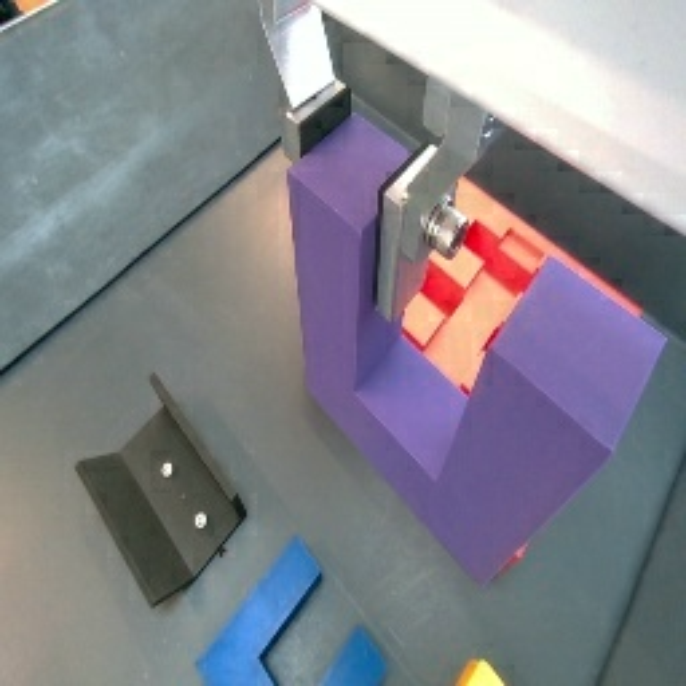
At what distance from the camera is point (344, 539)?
365 millimetres

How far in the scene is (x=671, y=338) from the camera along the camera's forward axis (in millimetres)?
445

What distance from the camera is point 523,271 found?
0.433 meters

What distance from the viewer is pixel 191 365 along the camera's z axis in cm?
43.6

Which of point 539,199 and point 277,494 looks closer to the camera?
point 277,494

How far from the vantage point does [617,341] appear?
0.308 feet

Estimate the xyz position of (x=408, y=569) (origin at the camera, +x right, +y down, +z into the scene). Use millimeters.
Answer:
(62, 145, 355)

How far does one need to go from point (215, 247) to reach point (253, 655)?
0.335m

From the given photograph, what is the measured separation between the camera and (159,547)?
13.58 inches

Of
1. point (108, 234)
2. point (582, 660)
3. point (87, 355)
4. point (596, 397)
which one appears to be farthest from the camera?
point (108, 234)

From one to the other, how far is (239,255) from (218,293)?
1.80 inches

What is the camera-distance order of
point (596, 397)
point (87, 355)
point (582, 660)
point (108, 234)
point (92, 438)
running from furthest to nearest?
point (108, 234)
point (87, 355)
point (92, 438)
point (582, 660)
point (596, 397)

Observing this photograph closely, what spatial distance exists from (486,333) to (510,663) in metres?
0.209

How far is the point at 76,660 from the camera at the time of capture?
12.94 inches

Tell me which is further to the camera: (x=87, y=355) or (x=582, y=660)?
(x=87, y=355)

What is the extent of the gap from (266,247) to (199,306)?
95mm

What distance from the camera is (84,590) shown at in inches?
13.74

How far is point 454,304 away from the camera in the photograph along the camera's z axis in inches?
16.97

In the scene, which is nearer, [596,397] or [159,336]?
[596,397]

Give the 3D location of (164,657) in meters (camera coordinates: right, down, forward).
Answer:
(-0.136, 0.188, 0.329)

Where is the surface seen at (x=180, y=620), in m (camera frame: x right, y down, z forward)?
(-0.127, 0.171, 0.340)

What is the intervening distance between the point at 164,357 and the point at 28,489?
149 mm

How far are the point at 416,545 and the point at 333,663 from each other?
0.104 meters
